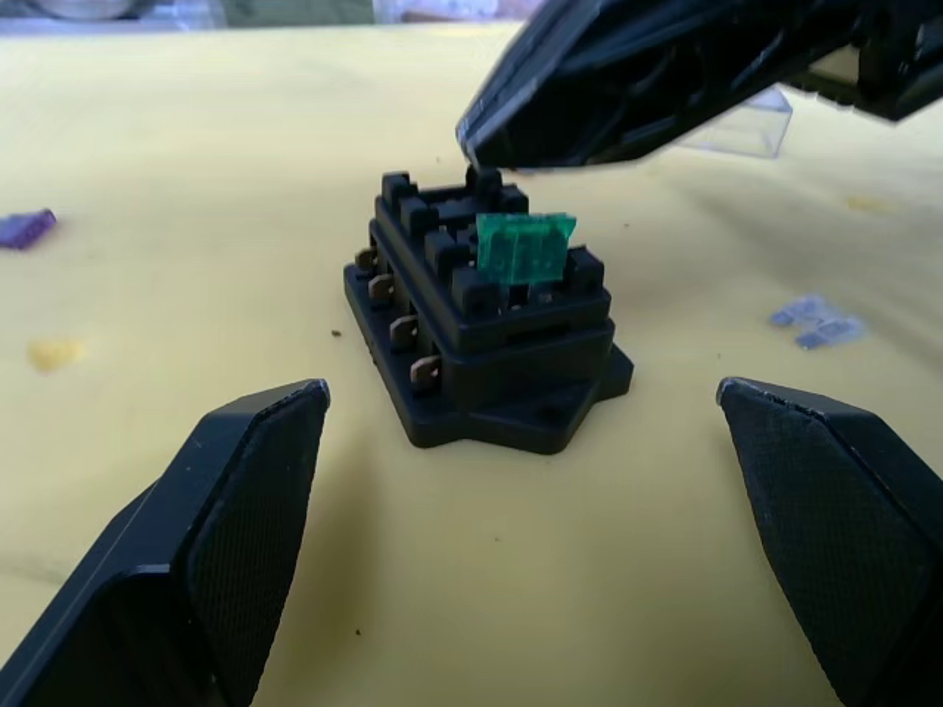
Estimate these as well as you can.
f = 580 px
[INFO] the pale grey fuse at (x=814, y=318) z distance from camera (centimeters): 16
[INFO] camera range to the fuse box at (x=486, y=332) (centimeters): 11
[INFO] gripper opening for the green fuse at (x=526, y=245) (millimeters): 18
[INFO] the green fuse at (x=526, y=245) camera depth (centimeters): 11
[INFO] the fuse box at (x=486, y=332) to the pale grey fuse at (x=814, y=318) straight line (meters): 0.11
